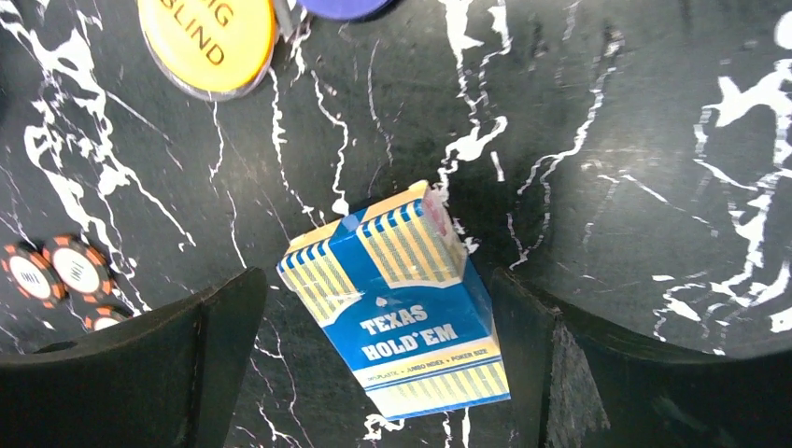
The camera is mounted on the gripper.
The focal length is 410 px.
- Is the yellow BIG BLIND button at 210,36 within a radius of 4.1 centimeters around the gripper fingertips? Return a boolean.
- false
